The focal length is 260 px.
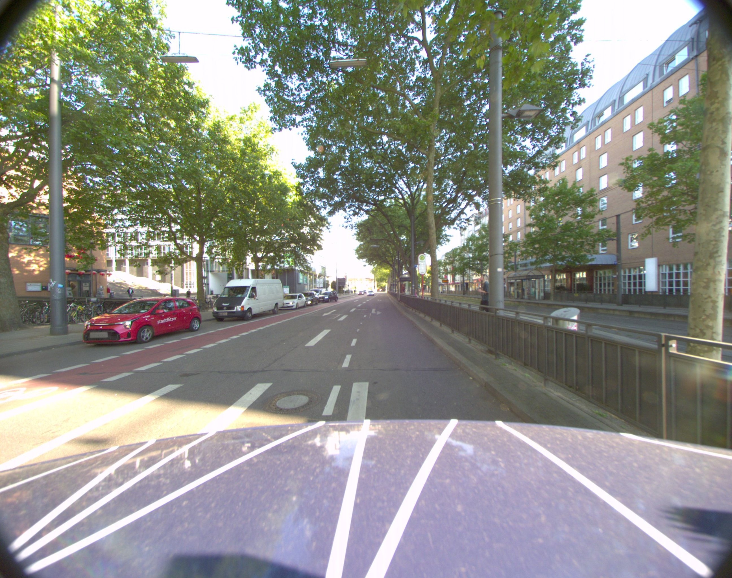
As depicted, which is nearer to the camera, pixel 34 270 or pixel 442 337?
pixel 442 337

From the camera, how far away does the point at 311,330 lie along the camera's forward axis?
11.0 metres

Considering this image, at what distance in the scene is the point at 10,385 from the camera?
5.08m

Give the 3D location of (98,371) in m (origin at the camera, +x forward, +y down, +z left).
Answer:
(5.94, 1.83, 6.21)

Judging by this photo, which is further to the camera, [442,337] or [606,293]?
[606,293]

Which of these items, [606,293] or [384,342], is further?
[606,293]

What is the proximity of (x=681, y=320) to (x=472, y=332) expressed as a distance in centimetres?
1261

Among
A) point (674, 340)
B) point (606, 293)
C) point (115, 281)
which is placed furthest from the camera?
point (115, 281)

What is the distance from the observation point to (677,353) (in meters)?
6.56

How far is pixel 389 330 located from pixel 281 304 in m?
12.2

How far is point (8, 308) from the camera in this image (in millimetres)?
10472

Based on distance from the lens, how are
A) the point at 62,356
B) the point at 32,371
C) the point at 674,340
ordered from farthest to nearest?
the point at 674,340 → the point at 62,356 → the point at 32,371

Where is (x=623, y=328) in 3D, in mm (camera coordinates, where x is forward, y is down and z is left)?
(10416, 1465, -10366)

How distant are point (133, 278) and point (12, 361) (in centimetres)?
6549

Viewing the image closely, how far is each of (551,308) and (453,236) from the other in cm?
2625

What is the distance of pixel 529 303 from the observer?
23272 millimetres

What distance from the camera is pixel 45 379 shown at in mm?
5392

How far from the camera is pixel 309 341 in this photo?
865 cm

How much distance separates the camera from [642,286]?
28610 mm

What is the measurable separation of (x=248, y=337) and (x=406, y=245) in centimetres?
4272

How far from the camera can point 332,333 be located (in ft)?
32.6

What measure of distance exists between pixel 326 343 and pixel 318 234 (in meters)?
31.6

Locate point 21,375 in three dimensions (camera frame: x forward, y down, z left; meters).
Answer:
(5.70, 1.86, 7.67)
